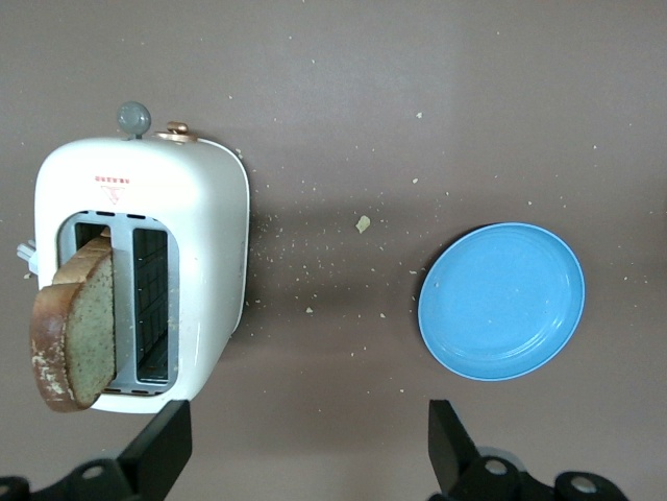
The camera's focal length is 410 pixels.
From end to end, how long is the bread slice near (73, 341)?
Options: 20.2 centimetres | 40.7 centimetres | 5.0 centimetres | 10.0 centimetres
10.0 centimetres
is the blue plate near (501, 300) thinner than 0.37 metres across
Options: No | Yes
Yes
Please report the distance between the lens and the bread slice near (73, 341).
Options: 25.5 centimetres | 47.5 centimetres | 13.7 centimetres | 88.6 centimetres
25.5 centimetres
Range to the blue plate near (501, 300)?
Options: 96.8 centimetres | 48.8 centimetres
48.8 centimetres
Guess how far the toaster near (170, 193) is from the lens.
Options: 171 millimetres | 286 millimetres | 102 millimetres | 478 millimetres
286 millimetres
